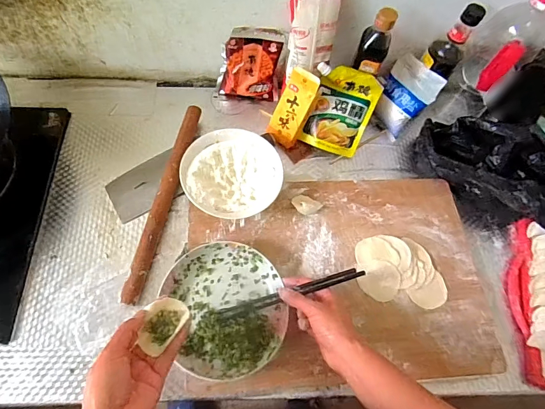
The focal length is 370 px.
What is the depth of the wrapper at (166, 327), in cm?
44.9
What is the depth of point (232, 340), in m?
0.550
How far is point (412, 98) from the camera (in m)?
0.732
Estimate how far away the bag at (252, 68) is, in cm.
75.4
